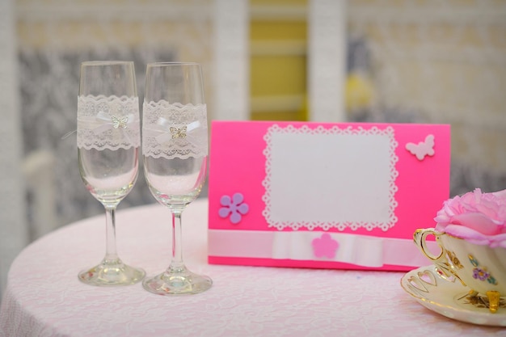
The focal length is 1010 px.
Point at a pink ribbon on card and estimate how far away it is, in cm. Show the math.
Location: (305, 247)
Edge pixels: (208, 241), (435, 249)
Span in pixels = √((435 - 208)² + (249 - 241)²) = 227 px
Physical span ≈ 22.1 cm
Distance from the camera = focal length × physical span / span in pixels = 1010 × 22.1 / 227 = 98.3 cm
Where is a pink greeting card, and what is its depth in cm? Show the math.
Location: (323, 192)
Edge pixels: (208, 200), (448, 186)
Span in pixels = √((448 - 208)² + (200 - 186)²) = 240 px
Physical span ≈ 23.6 cm
Distance from the camera = focal length × physical span / span in pixels = 1010 × 23.6 / 240 = 99.3 cm
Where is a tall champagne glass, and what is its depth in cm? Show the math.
Location: (174, 157)
Edge pixels: (171, 62), (178, 293)
Span in pixels = √((178 - 171)² + (293 - 62)²) = 231 px
Physical span ≈ 20.9 cm
Distance from the camera = focal length × physical span / span in pixels = 1010 × 20.9 / 231 = 91.4 cm
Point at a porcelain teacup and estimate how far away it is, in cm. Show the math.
Location: (468, 263)
Edge pixels: (415, 231), (505, 288)
Span in pixels = √((505 - 415)² + (288 - 231)²) = 107 px
Physical span ≈ 8.9 cm
Distance from the camera = focal length × physical span / span in pixels = 1010 × 8.9 / 107 = 84.0 cm
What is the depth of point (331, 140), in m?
1.004
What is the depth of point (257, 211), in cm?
100.7
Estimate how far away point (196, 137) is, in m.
0.919
